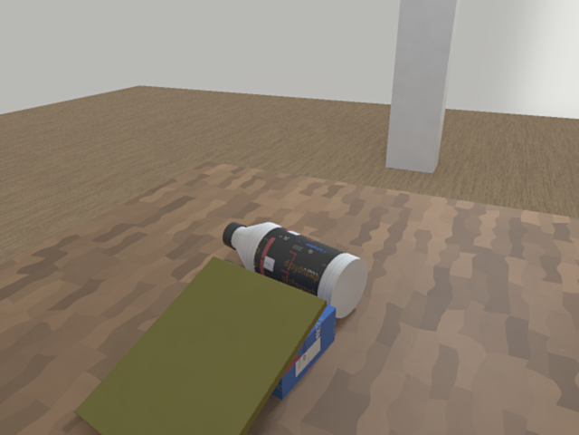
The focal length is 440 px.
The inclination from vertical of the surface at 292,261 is 40 deg.
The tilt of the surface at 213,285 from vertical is 70 deg.
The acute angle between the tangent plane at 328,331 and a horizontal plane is 90 deg.
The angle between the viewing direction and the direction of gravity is 64 deg.
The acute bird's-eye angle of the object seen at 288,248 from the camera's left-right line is 42 deg.
